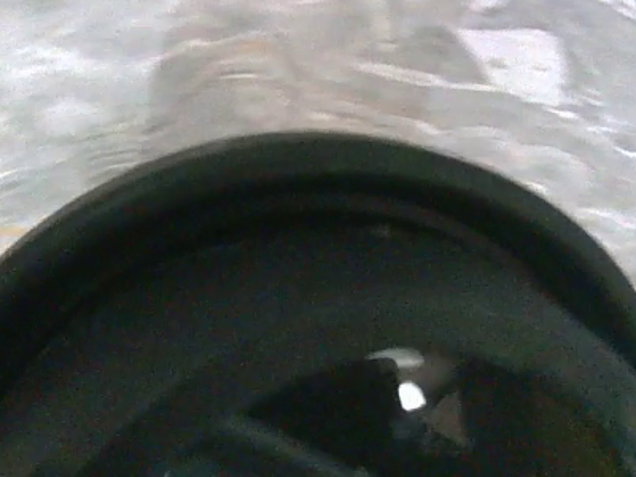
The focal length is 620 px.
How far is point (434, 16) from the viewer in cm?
16.7

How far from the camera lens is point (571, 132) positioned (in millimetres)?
183

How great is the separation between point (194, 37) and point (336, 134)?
43 millimetres

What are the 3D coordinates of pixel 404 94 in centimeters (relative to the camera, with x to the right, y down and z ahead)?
(2.4, -3.9, 17.0)

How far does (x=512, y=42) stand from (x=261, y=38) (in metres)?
0.070

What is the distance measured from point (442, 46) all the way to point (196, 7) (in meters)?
0.066

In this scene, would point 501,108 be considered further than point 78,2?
Yes

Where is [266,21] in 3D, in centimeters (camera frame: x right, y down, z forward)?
(-1.3, -5.5, 15.8)

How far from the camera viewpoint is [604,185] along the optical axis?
0.621 ft

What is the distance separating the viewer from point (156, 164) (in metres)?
0.154

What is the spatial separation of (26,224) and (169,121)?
0.045m

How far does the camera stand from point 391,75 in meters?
0.168

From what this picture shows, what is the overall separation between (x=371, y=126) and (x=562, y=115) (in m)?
0.058

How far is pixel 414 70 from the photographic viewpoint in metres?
0.169

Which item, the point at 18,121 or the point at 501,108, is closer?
the point at 18,121

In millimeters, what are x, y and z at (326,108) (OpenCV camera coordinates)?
(2, -34, 166)

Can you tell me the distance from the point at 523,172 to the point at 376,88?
0.169 ft

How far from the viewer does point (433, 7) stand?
0.546 ft

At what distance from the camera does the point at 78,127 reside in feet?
0.503

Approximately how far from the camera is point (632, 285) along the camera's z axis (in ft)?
0.642
